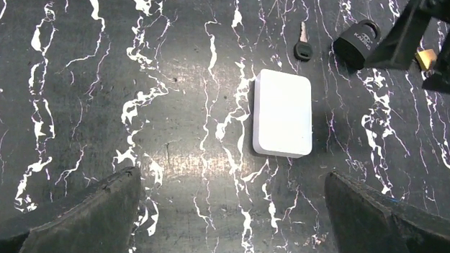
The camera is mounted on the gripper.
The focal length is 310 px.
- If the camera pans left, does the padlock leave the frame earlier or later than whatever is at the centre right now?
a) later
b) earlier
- b) earlier
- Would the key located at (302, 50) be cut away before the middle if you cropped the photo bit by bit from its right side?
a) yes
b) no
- a) yes
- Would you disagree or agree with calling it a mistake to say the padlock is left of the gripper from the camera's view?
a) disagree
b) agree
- b) agree
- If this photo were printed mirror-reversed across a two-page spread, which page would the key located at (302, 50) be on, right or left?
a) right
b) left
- b) left
